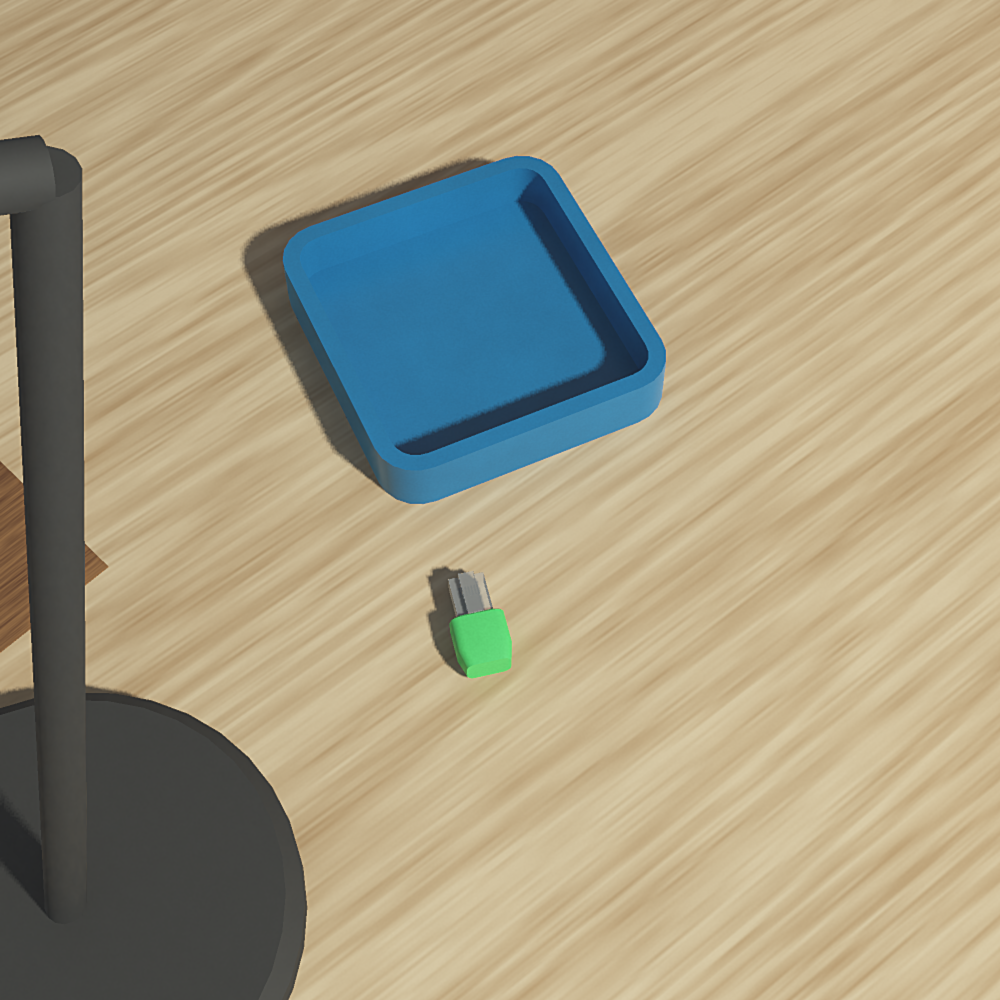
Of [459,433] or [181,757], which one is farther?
[459,433]

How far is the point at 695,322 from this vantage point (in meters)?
0.667

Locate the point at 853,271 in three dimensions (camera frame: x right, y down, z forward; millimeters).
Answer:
(128, -83, 679)

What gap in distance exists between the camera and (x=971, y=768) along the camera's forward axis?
1.895 feet

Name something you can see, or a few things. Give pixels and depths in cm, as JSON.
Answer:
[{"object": "tray", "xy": [473, 328], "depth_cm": 66.3}]

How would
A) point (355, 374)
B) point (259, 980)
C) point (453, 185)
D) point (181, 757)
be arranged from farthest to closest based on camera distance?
point (453, 185) → point (355, 374) → point (181, 757) → point (259, 980)

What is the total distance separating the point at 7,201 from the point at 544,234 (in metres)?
0.401

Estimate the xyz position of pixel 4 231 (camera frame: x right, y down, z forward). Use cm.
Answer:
(-18.3, -9.9, 69.1)

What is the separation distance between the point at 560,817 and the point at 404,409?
15.7cm

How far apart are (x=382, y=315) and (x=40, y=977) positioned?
10.19 inches

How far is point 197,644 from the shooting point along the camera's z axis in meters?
0.602

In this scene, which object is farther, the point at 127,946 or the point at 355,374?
the point at 355,374

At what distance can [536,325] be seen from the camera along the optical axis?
663mm

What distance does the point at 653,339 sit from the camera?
2.091 ft

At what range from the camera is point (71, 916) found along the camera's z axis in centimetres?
53.2

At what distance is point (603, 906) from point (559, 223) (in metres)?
0.252

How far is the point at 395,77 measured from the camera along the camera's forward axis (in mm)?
730

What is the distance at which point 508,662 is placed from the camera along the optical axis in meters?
0.590
